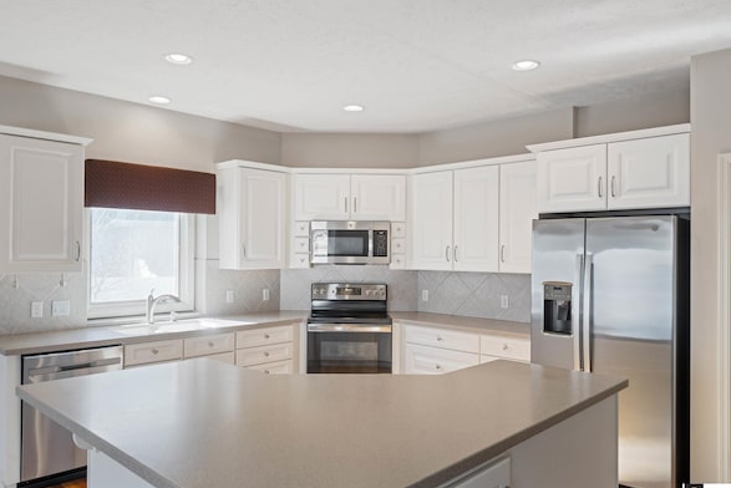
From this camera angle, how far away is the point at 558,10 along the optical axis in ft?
8.14

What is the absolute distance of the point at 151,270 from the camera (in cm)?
431

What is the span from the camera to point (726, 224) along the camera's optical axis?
2.96 meters

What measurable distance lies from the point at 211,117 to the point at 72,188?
1.40 m

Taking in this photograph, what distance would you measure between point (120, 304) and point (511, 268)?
117 inches

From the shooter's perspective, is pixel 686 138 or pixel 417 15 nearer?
pixel 417 15

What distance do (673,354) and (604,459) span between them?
1.22 m

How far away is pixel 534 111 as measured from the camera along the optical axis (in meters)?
4.28

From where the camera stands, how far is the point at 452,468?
1.26 m

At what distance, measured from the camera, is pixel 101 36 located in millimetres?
2775

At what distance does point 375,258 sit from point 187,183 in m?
1.67

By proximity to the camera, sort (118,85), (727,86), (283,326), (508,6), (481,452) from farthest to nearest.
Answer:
(283,326) > (118,85) > (727,86) > (508,6) > (481,452)

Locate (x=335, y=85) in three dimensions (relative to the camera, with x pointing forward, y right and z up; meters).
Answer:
(3.62, -0.20, 1.06)

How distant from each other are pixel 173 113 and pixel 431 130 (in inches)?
87.9

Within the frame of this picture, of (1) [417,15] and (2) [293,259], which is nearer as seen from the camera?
(1) [417,15]

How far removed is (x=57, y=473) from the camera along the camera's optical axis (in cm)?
323

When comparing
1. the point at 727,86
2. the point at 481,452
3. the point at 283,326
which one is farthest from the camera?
the point at 283,326

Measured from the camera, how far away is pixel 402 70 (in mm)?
3317

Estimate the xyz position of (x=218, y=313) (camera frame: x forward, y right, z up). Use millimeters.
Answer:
(4595, -1246, -585)

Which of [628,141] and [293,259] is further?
[293,259]

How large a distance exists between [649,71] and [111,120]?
364cm

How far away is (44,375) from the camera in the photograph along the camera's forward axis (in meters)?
3.13

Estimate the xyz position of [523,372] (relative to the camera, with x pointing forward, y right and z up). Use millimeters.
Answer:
(2220, 641, -522)
